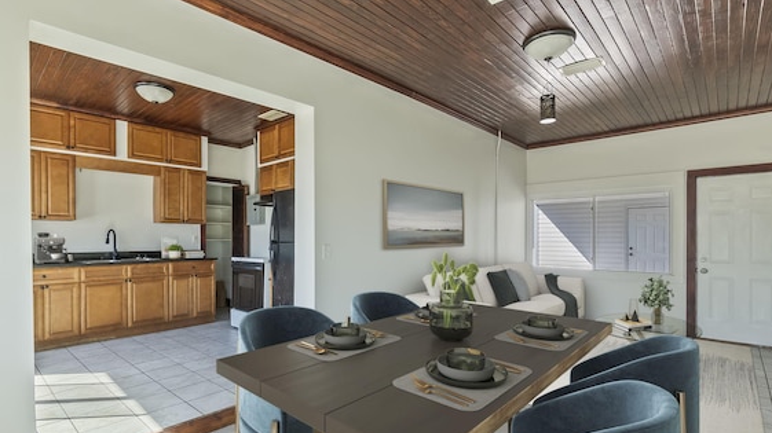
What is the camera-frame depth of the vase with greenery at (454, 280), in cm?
182.5
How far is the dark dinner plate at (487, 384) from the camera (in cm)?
116.7
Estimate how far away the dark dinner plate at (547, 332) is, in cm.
166.7
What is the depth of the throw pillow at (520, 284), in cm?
477.7
